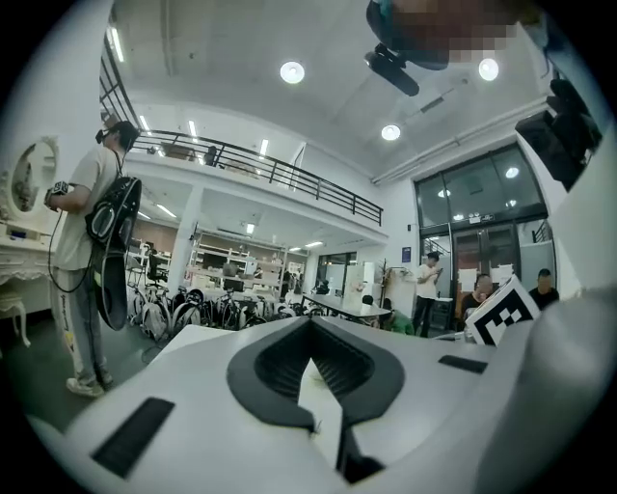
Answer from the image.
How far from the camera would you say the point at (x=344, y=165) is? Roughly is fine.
~15ft
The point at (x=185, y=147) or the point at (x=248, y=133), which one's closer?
The point at (x=185, y=147)
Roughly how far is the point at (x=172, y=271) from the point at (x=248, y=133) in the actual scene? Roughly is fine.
~17ft
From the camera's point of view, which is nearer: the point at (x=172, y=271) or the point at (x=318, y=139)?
The point at (x=172, y=271)
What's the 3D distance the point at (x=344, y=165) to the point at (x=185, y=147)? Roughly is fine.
~15ft
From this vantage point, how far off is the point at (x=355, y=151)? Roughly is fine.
~14ft
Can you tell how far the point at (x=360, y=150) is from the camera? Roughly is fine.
~14ft
